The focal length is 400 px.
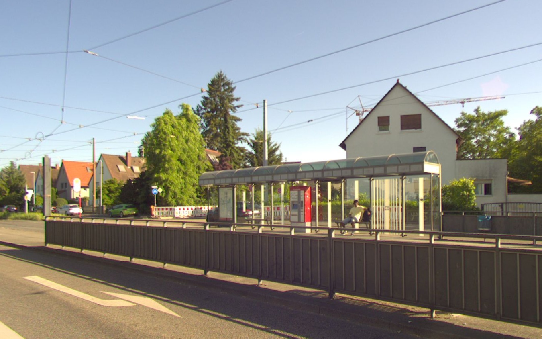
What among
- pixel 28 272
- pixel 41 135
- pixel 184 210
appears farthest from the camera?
pixel 184 210

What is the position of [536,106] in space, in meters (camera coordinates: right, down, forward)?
(27.42, -6.36, 40.13)

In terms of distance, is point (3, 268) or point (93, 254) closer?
point (3, 268)

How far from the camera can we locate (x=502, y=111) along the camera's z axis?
162ft

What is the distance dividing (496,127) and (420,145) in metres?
26.1

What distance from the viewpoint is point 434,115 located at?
33.4 metres

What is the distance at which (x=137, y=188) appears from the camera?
49.7 m

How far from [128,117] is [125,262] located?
28598 millimetres

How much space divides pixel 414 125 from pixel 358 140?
16.3 feet

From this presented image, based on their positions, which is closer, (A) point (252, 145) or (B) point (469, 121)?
(B) point (469, 121)

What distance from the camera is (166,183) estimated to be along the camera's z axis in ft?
150

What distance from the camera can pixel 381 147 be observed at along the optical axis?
34.7 m

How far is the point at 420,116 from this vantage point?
111 feet

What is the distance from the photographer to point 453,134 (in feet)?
107

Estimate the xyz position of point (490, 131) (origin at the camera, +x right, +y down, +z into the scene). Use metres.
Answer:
(27.64, -4.61, 49.20)

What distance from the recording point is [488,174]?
103 feet

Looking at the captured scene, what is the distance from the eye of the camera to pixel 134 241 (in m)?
9.15

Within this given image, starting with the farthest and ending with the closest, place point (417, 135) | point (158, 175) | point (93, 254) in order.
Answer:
point (158, 175) > point (417, 135) > point (93, 254)

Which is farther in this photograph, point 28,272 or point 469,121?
point 469,121

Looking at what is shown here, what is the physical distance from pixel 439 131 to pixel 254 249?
30.8 metres

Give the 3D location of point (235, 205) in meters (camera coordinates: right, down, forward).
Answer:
(-1.86, 1.85, 21.28)

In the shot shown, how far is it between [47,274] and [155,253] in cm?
222

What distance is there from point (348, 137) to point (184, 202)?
780 inches
